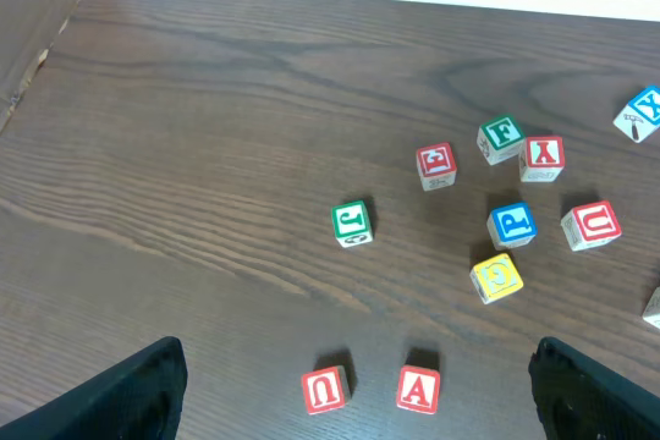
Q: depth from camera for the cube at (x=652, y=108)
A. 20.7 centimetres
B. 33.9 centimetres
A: B.
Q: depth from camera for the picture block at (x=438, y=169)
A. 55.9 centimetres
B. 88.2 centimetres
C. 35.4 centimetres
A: C.
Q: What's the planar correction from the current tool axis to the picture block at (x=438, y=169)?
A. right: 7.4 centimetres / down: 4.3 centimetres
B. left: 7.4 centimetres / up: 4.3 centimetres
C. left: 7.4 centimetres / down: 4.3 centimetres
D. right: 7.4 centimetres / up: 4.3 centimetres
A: A.
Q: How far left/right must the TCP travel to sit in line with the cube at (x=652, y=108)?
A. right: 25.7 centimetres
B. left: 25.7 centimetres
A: A.
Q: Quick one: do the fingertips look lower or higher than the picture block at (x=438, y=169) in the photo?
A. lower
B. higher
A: A.
